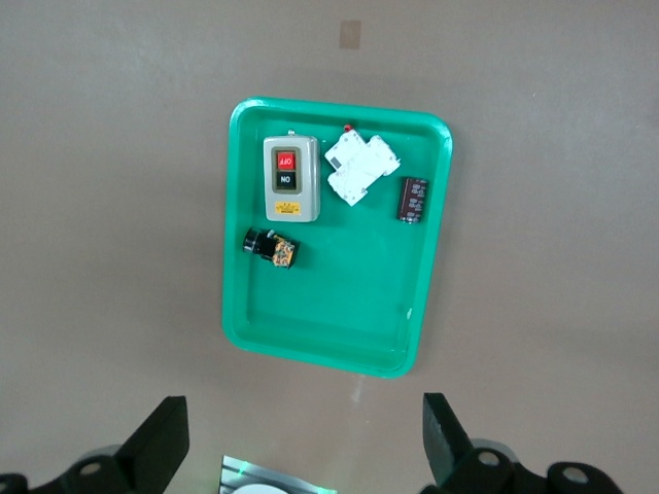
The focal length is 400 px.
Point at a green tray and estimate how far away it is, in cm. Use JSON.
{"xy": [346, 309], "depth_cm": 54.0}
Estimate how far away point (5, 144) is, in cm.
57.7
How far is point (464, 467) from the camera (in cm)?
10.2
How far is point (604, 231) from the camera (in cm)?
45.5
